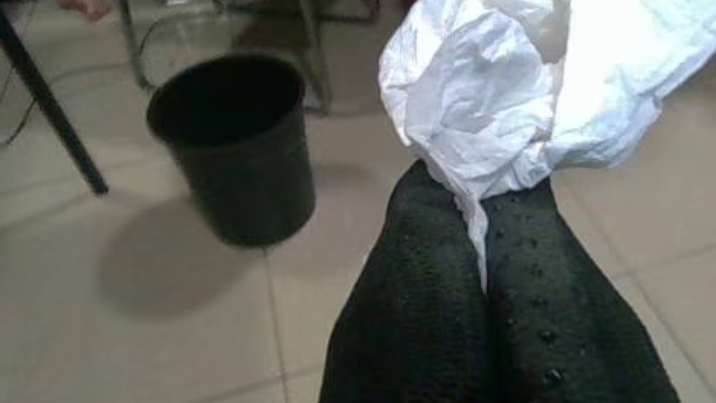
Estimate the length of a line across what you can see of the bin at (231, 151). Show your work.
True size ≈ 20.1 cm
Edge pixels: (174, 158), (307, 144)
Size in the image = √((307 - 174)² + (158 - 144)²) = 134 px
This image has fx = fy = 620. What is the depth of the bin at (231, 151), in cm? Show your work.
Distance = focal length × true size / size in the image = 620 × 20.1 / 134 = 93.0 cm
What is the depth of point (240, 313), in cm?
96.1
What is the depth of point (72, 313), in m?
0.98
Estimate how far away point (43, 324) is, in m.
0.97
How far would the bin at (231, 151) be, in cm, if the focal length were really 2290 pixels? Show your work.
Distance = focal length × true size / size in the image = 2290 × 20.1 / 134 = 343.5 cm
